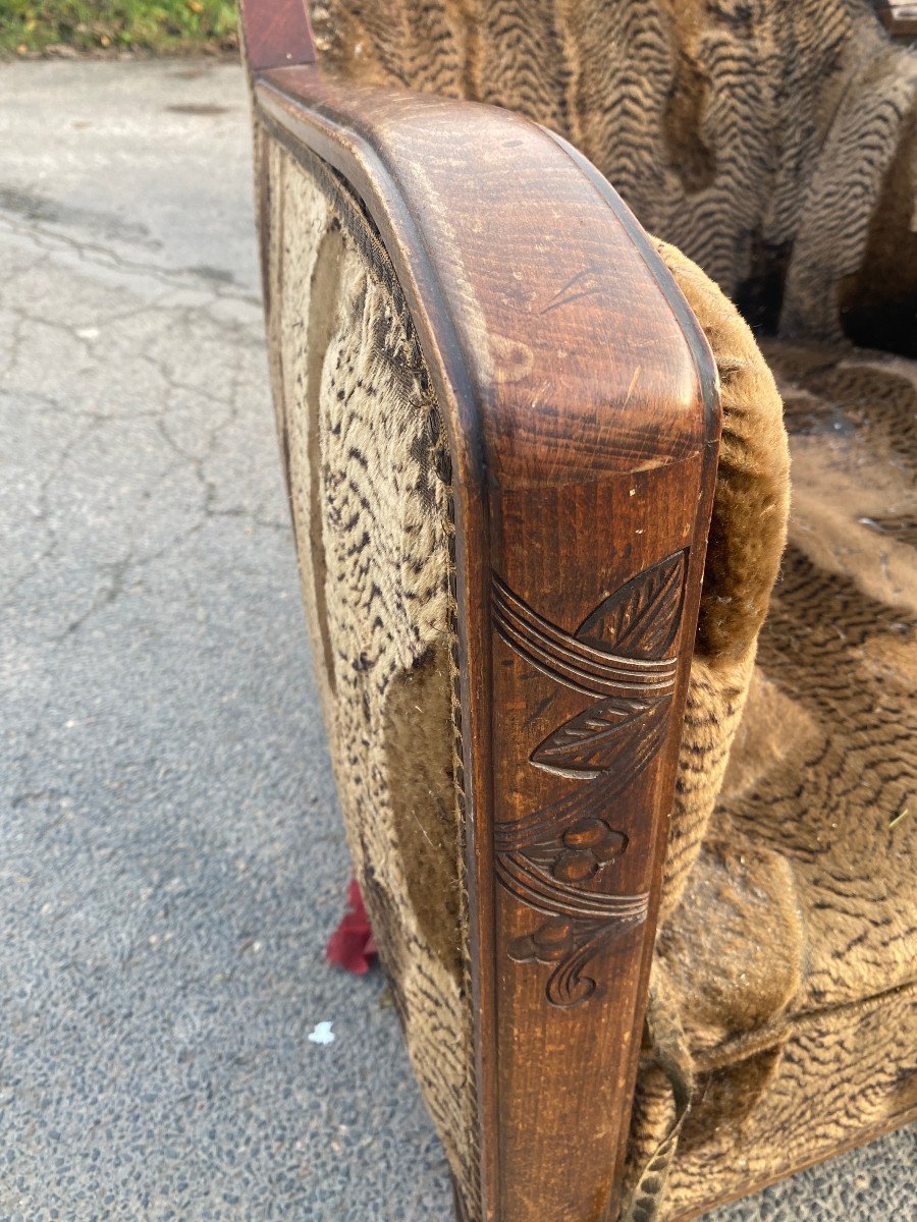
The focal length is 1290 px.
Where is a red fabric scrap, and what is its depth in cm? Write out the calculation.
Position in the image: (353, 936)
Edge pixels: (351, 970), (355, 879)
Size in the image = sqrt((355 - 351)^2 + (970 - 879)^2) = 91 px
Actual size ≈ 8.5 cm
Distance from the camera = focal length * actual size / size in the image = 1290 * 8.5 / 91 = 120.5 cm
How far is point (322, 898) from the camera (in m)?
1.276
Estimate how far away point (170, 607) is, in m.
1.693
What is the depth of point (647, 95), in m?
1.232
